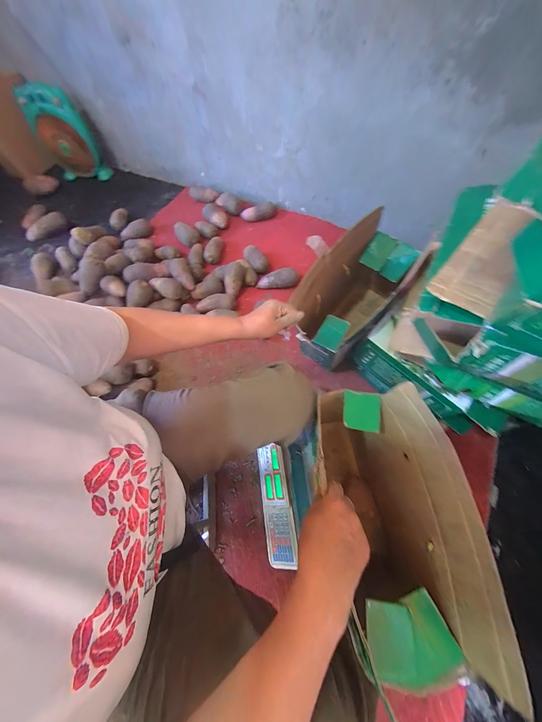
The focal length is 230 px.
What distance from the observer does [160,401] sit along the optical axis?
1.304 ft

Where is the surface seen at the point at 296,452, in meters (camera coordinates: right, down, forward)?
(0.069, 0.250, 0.629)

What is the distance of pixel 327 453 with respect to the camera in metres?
0.620

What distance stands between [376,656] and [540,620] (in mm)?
408

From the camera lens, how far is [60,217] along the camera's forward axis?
3.448ft

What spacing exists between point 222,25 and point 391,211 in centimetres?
78.9

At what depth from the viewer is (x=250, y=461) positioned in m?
0.713

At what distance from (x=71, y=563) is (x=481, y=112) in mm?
1180

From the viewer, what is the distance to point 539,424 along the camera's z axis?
0.474 metres

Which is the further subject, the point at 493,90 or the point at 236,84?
the point at 236,84

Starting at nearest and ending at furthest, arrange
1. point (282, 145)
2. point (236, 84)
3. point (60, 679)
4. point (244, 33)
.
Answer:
point (60, 679) → point (244, 33) → point (236, 84) → point (282, 145)

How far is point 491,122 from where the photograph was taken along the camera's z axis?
616 mm

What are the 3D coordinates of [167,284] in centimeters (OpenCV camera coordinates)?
(-39.1, -29.0, 87.0)

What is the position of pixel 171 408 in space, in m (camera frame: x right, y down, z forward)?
(-0.161, 0.077, 0.373)

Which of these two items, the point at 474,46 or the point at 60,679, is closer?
the point at 60,679

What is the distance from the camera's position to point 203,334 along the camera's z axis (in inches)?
15.13

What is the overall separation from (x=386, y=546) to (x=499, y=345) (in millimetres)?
429

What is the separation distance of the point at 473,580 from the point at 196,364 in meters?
0.793

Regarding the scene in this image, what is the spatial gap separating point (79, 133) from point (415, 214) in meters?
1.485

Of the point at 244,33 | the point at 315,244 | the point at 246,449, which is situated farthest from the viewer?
the point at 244,33

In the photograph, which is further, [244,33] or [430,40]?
[244,33]

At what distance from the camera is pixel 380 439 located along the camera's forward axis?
0.488 metres

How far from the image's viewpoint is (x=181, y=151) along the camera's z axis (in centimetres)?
111.2
